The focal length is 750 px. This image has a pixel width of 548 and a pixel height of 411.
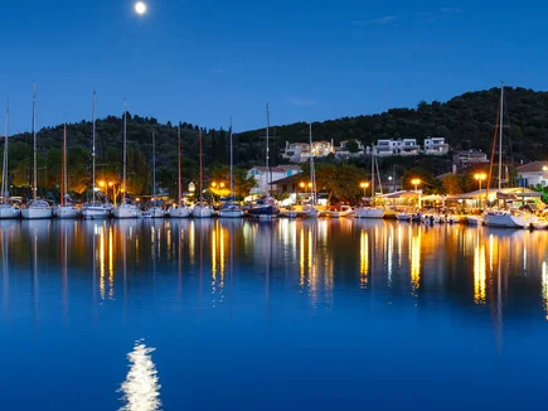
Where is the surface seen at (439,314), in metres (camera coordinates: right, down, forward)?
(3.45, 2.28, 15.58)

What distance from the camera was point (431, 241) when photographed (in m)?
38.2

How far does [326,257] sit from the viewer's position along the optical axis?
2845 cm

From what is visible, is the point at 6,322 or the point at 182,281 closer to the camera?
the point at 6,322

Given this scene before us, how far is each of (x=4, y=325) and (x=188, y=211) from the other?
59.3 m

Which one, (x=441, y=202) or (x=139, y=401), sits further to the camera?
(x=441, y=202)

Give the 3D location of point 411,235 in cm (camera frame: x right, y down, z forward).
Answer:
(814, 176, 4424)

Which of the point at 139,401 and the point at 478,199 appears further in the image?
the point at 478,199

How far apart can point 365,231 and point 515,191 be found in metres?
16.8

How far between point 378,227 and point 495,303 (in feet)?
122

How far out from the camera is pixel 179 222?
211 ft

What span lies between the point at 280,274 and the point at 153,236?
21323mm

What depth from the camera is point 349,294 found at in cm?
1851

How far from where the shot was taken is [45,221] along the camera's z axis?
65.7 metres

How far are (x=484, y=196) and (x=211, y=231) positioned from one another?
24.8 metres

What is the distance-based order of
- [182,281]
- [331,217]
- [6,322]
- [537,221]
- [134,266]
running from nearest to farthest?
[6,322], [182,281], [134,266], [537,221], [331,217]

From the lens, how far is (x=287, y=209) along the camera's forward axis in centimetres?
7993

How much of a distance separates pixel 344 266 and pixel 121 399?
1621 centimetres

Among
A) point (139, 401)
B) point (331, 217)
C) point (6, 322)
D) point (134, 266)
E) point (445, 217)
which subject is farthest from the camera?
point (331, 217)

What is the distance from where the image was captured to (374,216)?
72145 mm

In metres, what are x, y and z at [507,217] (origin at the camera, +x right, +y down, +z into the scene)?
(15.35, 0.79, 49.07)

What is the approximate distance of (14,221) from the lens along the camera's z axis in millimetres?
65394

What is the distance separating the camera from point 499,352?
1208 centimetres
